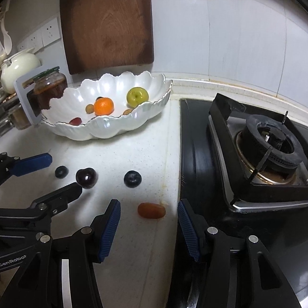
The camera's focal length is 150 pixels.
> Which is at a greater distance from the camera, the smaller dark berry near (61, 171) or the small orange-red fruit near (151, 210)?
smaller dark berry
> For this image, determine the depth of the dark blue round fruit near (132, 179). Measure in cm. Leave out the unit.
17.5
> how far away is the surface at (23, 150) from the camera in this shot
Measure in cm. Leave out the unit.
25.7
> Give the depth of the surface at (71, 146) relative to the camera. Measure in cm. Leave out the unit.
24.7
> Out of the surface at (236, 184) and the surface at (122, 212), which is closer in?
surface at (236, 184)
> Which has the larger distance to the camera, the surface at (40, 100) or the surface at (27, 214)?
surface at (40, 100)
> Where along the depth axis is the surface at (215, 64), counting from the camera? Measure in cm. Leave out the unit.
32.6
